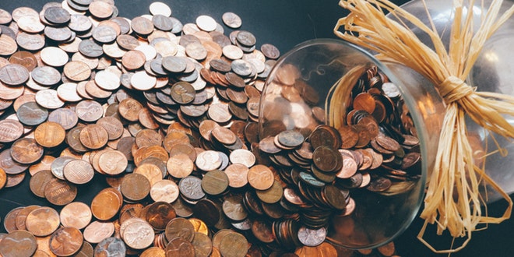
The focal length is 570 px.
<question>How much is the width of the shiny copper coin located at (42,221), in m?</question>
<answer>0.020</answer>
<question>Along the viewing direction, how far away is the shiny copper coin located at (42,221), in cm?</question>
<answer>32.9</answer>
